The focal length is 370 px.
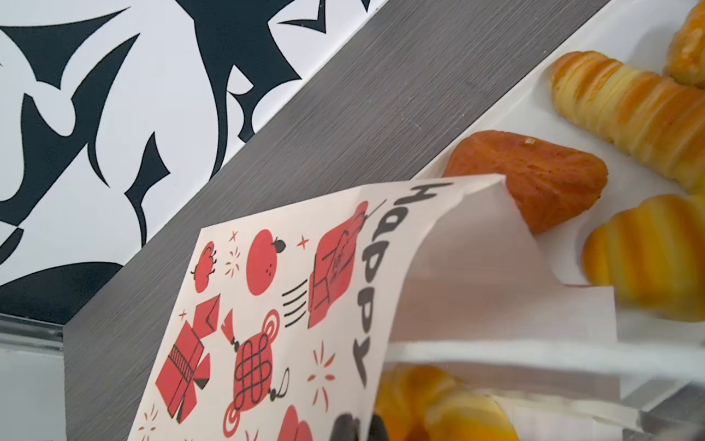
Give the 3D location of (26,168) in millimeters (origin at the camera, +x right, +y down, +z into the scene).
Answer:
(-381, -57, 430)

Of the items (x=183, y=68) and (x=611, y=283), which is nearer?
(x=611, y=283)

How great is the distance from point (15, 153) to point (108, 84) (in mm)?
128

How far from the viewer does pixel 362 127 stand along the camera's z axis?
41.2 cm

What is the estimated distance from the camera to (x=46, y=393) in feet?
1.734

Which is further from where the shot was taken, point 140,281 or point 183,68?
point 140,281

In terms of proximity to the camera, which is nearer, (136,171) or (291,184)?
(291,184)

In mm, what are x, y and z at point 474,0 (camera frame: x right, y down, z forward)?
(134, -225, 405)

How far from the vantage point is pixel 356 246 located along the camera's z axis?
0.398 ft

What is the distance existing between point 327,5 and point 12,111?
0.374 metres

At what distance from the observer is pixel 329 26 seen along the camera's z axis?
1.629 feet

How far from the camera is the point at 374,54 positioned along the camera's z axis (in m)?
0.448

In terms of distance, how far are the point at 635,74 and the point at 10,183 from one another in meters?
0.630

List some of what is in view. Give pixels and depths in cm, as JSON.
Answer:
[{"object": "paper bag", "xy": [271, 341], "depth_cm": 16.2}]

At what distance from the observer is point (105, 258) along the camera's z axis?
0.548 metres

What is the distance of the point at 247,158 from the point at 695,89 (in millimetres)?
443

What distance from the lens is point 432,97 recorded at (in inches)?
14.98

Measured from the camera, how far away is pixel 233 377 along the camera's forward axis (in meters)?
0.177
